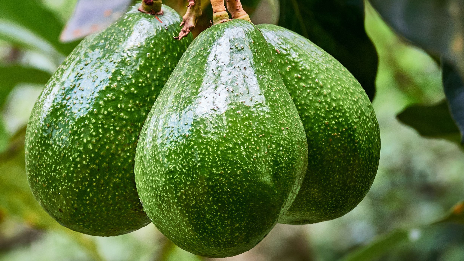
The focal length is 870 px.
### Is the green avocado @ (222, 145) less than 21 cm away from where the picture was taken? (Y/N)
N.

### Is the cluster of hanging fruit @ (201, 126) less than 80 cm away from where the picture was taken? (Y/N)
Y.

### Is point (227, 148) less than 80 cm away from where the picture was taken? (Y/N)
Y.

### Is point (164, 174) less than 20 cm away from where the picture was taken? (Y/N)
N.

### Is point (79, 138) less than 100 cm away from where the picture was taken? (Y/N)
Y.

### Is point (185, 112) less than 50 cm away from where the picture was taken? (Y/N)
Y.

